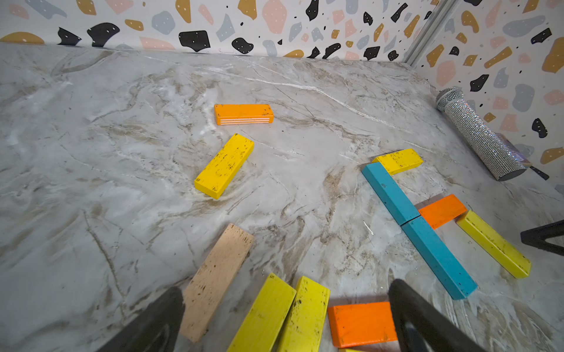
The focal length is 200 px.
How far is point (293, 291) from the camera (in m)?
0.178
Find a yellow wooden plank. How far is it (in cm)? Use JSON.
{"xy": [255, 336], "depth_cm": 15.5}
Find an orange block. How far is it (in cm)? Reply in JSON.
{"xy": [447, 208], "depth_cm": 28.2}
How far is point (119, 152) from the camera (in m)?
0.230
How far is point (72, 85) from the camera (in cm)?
26.7
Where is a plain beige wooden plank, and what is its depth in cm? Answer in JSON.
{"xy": [208, 286], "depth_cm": 16.6}
